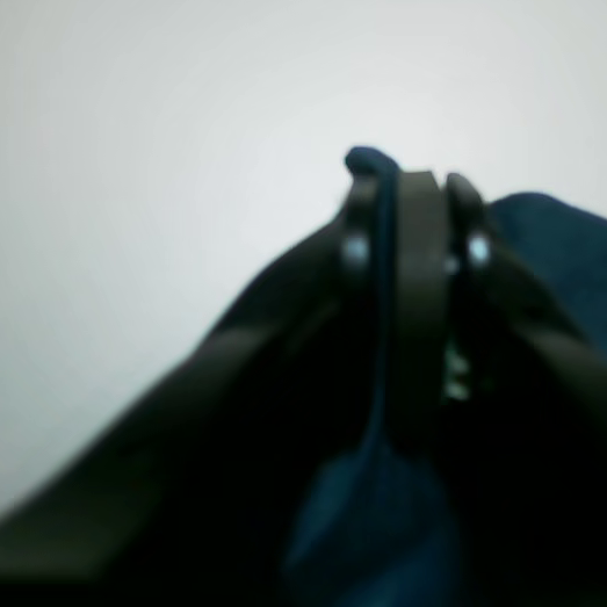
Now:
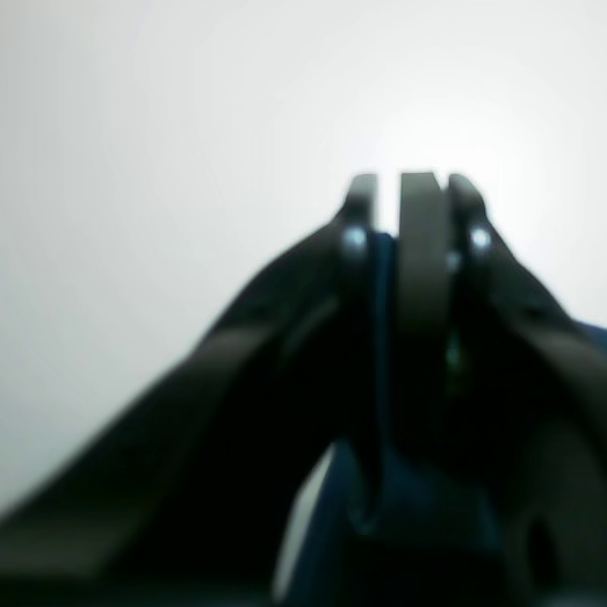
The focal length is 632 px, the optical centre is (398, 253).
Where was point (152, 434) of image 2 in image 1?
on the gripper
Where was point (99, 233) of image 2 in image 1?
out of view
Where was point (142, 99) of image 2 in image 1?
out of view
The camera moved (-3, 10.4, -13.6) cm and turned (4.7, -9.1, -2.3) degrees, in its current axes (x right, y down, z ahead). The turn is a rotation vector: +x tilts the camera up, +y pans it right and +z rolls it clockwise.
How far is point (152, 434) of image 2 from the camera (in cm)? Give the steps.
Same point in image 1: it moves with the camera, so can't triangulate
Depth by eye ≈ 6.4 cm
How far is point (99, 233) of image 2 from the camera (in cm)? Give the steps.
Same point in image 1: out of view, so can't triangulate
Depth by eye ≈ 21.7 cm
